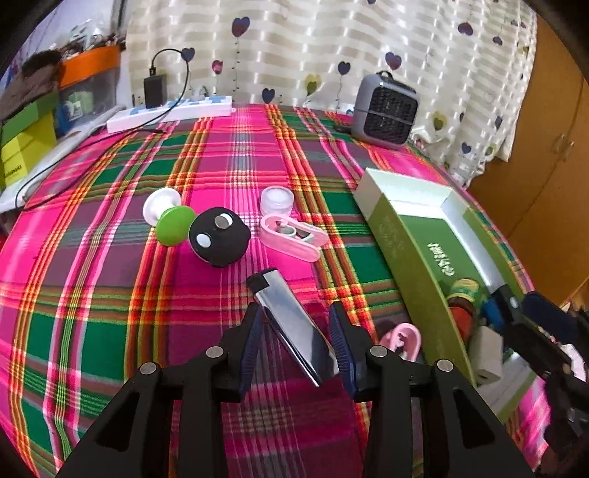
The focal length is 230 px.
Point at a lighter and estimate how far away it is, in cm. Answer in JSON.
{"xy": [291, 324], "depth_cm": 12.3}
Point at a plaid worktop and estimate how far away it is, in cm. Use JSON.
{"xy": [110, 313], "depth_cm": 10.9}
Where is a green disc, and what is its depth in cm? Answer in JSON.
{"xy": [173, 226], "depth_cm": 13.7}
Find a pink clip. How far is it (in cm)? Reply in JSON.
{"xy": [403, 340], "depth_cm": 12.5}
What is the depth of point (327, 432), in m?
0.092
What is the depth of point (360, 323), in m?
0.139
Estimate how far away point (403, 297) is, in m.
0.153
